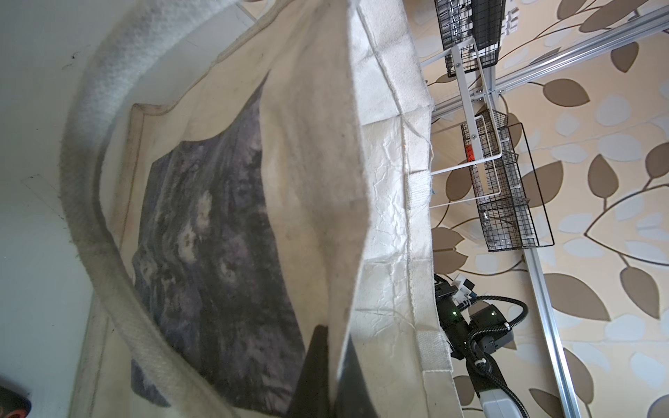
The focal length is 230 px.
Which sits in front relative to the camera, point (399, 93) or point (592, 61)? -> point (399, 93)
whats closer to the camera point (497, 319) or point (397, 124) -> point (397, 124)
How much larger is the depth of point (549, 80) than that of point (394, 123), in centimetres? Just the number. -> 47.9
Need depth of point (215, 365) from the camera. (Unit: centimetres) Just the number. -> 13.5
